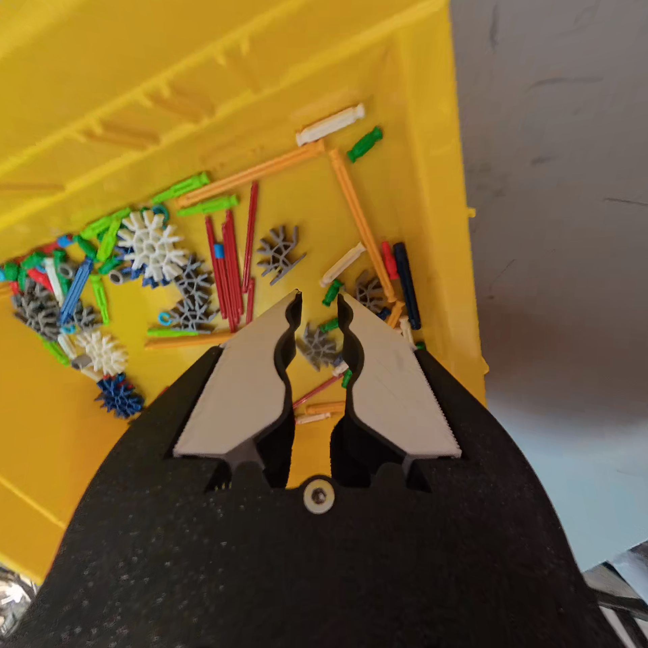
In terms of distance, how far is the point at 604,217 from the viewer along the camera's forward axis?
5.50 inches

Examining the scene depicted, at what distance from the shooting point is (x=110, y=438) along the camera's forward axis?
229mm

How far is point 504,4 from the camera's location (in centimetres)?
10.8

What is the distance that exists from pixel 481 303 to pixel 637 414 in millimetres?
151

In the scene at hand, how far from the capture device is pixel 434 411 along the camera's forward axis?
0.074 metres

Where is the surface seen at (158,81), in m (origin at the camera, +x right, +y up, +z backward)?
(-0.042, 0.061, -0.069)

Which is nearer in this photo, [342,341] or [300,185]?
[300,185]

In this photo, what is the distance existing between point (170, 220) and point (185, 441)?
0.139 m

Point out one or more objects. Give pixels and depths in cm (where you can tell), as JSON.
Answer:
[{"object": "grey snowflake connector", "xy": [317, 345], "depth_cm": 18.5}, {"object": "small green rod", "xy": [331, 292]}]

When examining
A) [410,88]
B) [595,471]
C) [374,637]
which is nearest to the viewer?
[374,637]

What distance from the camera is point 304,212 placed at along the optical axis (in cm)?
14.9

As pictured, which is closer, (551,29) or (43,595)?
(43,595)

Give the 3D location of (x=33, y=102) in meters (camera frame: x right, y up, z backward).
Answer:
(-0.066, 0.051, -0.062)

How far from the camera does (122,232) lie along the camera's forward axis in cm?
15.2

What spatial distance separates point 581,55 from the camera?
0.113 metres

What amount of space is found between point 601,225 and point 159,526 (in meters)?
0.215

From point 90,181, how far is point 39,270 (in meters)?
0.121

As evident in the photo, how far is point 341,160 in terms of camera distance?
131 millimetres
